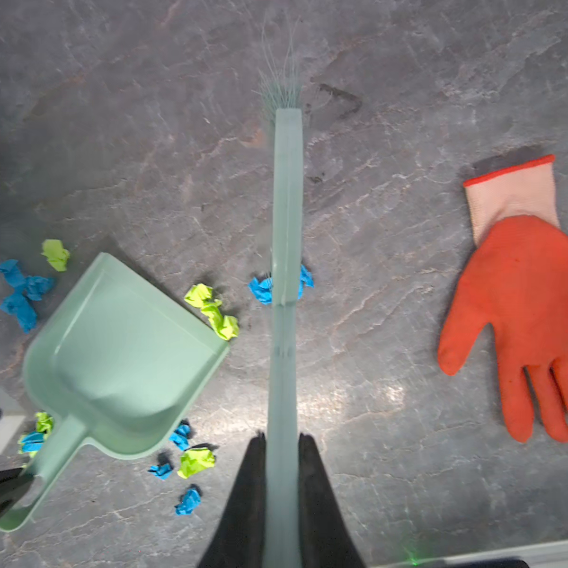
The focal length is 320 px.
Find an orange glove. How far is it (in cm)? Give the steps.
Pixel: (524, 280)
Edges: (486, 233), (549, 435)
Size in pixels = √((549 − 486)² + (435 − 233)²) = 212 px
Actual size ≈ 16.9 cm
Distance = focal length × actual size / size in pixels = 320 × 16.9 / 212 = 25.5 cm
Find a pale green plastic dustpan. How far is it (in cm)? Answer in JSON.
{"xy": [123, 358], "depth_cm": 31.0}
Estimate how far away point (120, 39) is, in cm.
29.8
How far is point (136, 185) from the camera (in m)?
0.307
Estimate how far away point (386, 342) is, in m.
0.293
